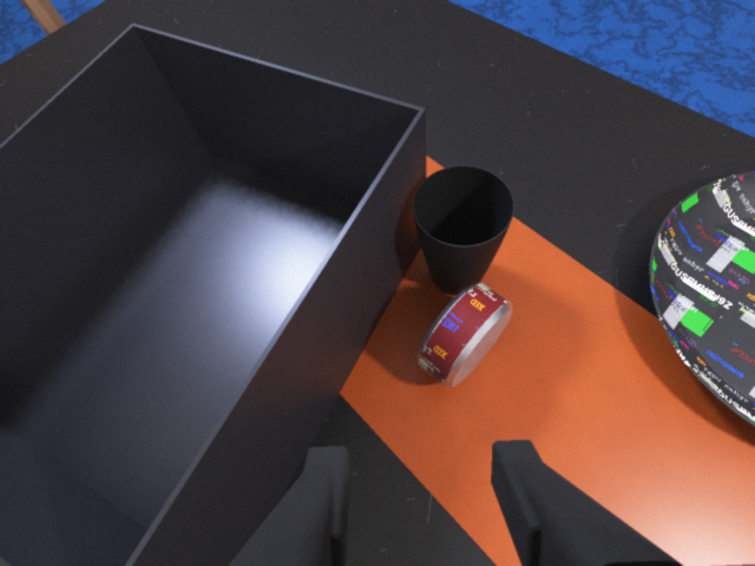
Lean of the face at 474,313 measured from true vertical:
85°
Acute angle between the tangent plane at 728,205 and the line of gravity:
51°
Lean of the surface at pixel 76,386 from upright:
90°
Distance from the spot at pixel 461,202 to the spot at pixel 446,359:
0.14 metres
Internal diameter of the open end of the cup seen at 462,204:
0.07 metres
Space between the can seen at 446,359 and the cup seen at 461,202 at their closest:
0.01 metres
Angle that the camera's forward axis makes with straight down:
28°
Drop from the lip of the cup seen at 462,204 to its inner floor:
0.11 metres
